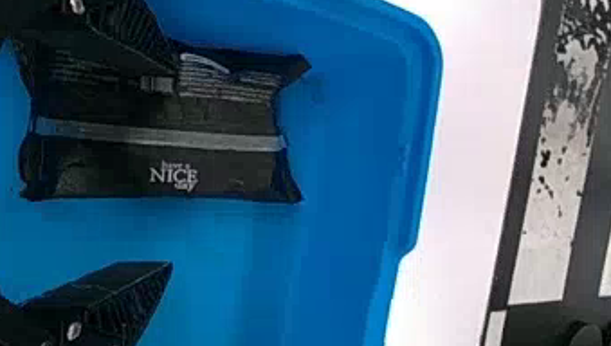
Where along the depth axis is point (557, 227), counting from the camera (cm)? 172.4 cm
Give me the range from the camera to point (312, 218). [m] 0.249 m
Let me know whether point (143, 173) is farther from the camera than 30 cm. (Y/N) N
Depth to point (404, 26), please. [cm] 18.7 cm
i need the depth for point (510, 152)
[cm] 34.3 cm
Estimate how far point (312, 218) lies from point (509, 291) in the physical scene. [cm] 167.8 cm
